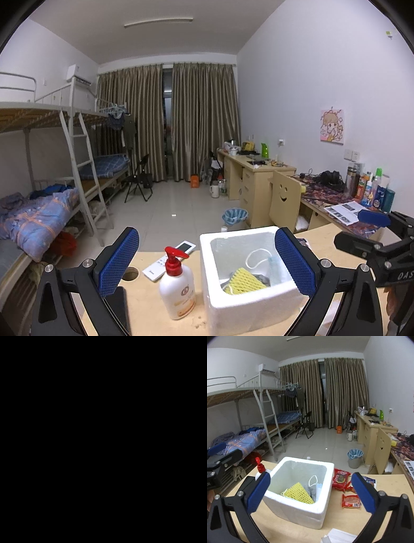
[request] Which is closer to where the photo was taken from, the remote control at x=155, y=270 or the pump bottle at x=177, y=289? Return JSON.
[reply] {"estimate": "pump bottle"}
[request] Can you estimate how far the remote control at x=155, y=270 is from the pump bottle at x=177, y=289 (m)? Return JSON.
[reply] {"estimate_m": 0.19}
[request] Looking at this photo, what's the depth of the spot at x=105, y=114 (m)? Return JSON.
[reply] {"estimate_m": 2.09}
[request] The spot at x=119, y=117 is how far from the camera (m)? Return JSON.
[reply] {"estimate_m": 2.34}
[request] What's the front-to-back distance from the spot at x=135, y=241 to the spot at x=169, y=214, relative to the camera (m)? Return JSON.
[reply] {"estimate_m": 2.09}
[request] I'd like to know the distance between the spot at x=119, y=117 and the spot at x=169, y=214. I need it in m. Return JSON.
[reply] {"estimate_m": 1.77}
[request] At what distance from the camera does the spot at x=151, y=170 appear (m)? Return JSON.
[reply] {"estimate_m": 3.51}
